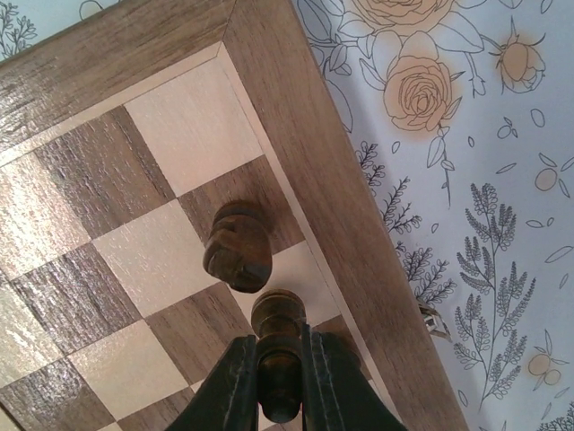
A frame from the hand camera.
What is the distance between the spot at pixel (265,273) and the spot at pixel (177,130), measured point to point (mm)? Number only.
53
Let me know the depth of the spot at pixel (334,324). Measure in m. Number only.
0.14
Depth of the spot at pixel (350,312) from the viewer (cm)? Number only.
13
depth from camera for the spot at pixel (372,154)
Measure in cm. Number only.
15
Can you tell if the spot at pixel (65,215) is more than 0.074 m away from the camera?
Yes
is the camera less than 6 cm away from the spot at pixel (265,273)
No
